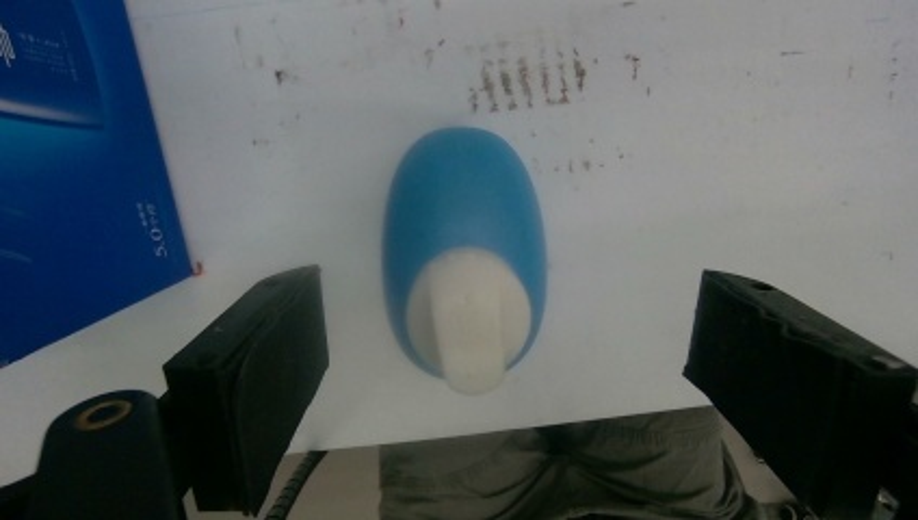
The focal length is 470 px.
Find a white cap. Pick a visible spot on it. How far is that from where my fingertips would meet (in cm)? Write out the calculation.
Where the fingertips would meet: pixel (499, 291), depth ≈ 11.4 cm
White cap: pixel (470, 330), depth ≈ 11.5 cm
Ahead = object depth − fingertip depth = 11.5 − 11.4 = 0.1 cm
Right of the fingertips ≈ -0.7 cm
Down from the fingertips ≈ 1.0 cm
Distance = √(ahead² + right² + down²) = √(0.1² + (-0.7)² + 1.0²) = 1.2 cm
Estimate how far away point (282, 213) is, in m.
0.301
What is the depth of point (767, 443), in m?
0.078
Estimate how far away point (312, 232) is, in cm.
30.4
